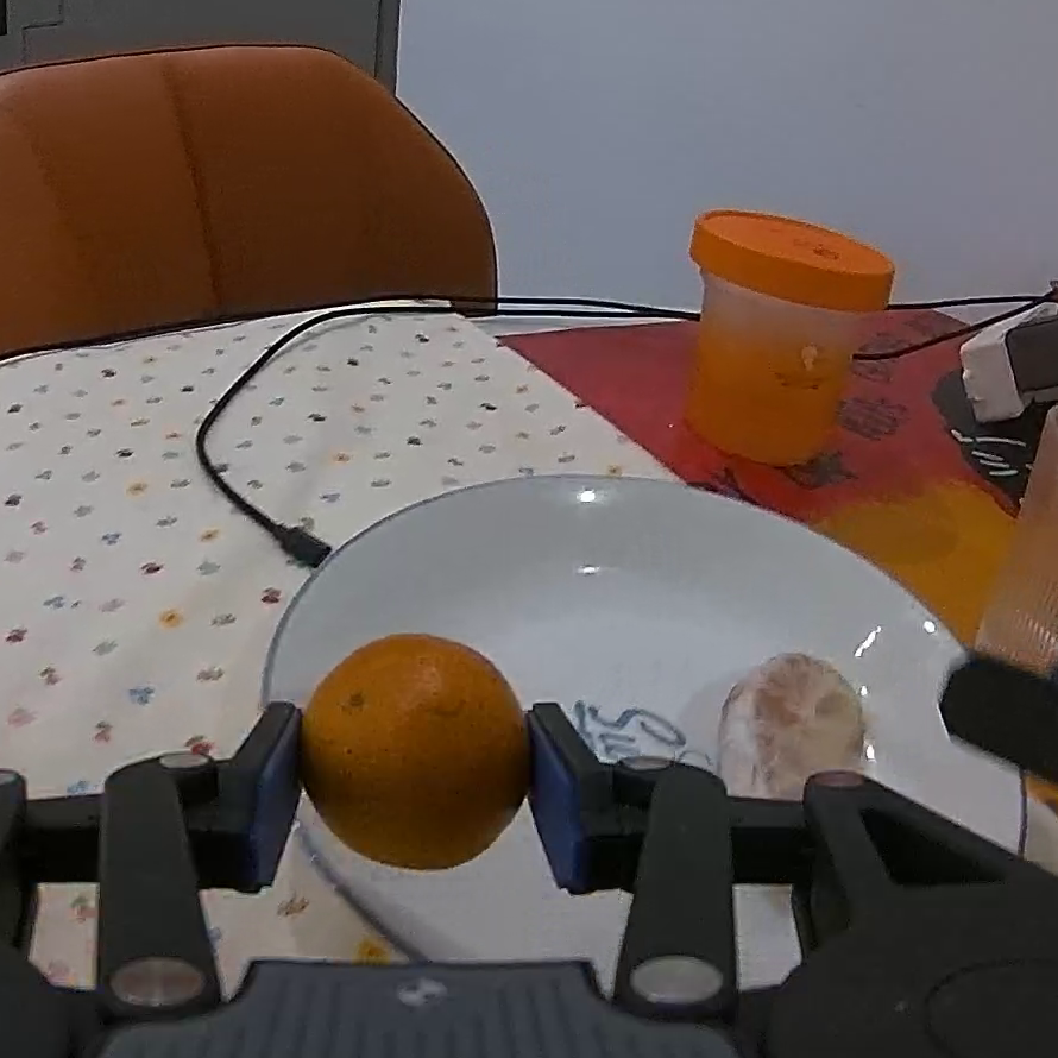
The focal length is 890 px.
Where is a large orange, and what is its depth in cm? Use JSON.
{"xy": [411, 730], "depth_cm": 12.7}
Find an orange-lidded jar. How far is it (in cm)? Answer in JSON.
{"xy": [787, 290], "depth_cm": 35.7}
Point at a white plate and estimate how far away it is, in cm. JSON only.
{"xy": [622, 602], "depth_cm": 28.8}
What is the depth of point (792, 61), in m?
0.81
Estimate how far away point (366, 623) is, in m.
0.25
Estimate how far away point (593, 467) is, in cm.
38.6
